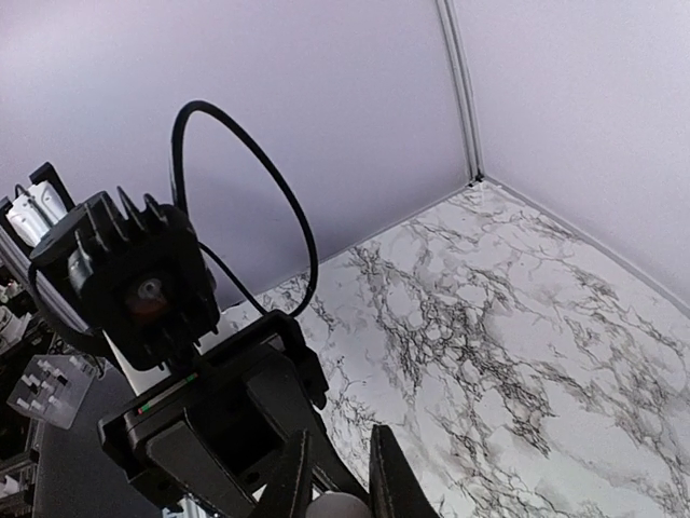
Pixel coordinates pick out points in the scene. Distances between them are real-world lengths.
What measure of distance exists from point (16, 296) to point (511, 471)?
58.56 inches

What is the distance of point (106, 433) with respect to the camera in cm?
11.7

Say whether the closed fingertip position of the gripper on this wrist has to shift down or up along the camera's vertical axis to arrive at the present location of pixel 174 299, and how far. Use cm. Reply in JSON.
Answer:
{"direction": "up", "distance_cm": 3.9}

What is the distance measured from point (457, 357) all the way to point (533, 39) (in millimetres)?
541

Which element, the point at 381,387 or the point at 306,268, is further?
the point at 306,268

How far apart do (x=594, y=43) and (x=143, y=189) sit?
2.616 ft

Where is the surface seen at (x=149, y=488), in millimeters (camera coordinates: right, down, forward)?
(-80, 100, 125)

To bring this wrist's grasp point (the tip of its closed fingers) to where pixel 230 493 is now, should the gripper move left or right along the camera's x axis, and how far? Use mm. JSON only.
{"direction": "left", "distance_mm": 36}

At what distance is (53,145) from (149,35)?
262 millimetres

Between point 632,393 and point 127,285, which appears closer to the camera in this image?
point 127,285

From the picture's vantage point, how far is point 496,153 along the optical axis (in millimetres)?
779

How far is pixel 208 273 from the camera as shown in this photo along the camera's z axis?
0.110 metres

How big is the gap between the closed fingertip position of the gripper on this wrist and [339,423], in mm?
431

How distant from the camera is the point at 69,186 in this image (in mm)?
565

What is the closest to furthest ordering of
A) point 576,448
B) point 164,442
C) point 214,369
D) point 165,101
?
point 164,442 → point 214,369 → point 576,448 → point 165,101

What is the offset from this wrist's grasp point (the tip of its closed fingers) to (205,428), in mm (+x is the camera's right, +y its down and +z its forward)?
(-52, 16, 36)

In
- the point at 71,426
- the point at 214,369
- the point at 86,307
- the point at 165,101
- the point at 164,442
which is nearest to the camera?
the point at 86,307

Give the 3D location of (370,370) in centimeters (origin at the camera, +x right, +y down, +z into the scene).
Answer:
(5.2, 17.2, 53.9)

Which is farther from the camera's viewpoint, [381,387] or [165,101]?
[165,101]

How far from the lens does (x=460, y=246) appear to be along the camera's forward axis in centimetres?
67.9

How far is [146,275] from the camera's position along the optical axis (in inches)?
3.59

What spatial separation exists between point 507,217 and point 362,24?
1.565 ft

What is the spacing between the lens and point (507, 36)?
552 millimetres

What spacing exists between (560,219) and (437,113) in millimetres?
353

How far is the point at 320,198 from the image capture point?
2.532 ft

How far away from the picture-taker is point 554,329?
0.475 m

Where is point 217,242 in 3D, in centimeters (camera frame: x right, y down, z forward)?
(-24.1, -2.8, 73.3)
